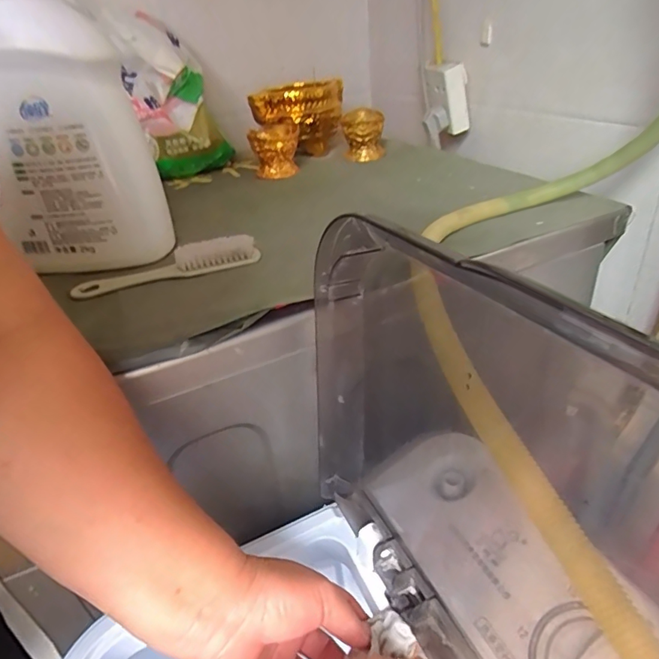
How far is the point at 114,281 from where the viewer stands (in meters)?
0.41

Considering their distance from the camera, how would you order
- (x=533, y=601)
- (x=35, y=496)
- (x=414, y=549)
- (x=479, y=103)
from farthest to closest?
(x=479, y=103), (x=414, y=549), (x=533, y=601), (x=35, y=496)

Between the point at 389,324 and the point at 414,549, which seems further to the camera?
the point at 389,324

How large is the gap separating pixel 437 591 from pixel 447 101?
564 mm

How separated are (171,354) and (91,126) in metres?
0.22

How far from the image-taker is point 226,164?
739 mm

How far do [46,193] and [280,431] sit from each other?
0.920 feet

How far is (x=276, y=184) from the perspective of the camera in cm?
64.8

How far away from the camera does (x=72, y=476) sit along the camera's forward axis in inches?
9.21

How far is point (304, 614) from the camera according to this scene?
0.914ft

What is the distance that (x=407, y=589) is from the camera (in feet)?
1.05

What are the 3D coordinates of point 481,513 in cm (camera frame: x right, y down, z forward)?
(10.3, 12.4, 32.3)

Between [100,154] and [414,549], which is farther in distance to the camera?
[100,154]

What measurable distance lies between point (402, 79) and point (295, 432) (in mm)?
620

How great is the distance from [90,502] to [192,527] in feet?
0.18

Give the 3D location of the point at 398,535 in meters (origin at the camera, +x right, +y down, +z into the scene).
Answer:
(0.048, 0.143, 0.333)

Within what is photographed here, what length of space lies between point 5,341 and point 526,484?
25.8 centimetres

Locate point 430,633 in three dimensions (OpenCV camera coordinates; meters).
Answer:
(0.064, 0.192, 0.301)

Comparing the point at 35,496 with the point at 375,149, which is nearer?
the point at 35,496

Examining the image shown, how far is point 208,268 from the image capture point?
41.1cm

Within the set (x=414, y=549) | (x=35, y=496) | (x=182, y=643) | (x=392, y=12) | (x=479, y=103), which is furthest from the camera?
(x=392, y=12)

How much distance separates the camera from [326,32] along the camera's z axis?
86.0cm

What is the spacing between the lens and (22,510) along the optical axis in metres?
0.23
